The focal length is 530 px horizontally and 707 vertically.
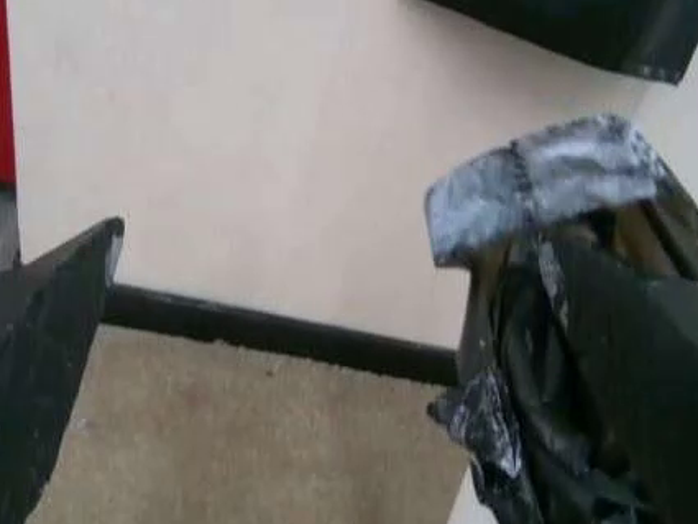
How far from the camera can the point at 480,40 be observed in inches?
22.96

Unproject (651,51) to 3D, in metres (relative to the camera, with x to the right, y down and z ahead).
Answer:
(0.299, -0.158, 0.562)

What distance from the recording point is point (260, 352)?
29.67 inches

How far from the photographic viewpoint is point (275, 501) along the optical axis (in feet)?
2.052

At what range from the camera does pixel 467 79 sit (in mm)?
603

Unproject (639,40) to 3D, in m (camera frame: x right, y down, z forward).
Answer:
(0.284, -0.164, 0.554)

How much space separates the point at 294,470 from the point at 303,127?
0.314 metres

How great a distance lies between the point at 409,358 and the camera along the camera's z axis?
797 millimetres

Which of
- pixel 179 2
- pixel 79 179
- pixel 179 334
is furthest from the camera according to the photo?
pixel 179 334

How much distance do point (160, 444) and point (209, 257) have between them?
18.3cm

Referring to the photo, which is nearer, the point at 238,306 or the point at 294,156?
the point at 294,156

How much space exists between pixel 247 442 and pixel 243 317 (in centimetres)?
13.0

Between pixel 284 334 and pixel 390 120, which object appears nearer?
pixel 390 120

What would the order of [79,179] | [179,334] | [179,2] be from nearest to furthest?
[179,2], [79,179], [179,334]

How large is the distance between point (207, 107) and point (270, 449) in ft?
1.060

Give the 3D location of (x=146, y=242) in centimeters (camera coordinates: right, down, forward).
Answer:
(-25.7, -1.9, 64.9)

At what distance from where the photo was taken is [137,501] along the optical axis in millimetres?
568

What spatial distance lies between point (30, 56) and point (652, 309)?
595mm

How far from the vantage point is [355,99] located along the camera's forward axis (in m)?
0.597

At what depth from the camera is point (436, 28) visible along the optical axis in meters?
0.569

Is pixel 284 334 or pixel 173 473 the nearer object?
pixel 173 473

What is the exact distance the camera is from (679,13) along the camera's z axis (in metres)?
0.551

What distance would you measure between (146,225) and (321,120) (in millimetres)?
239
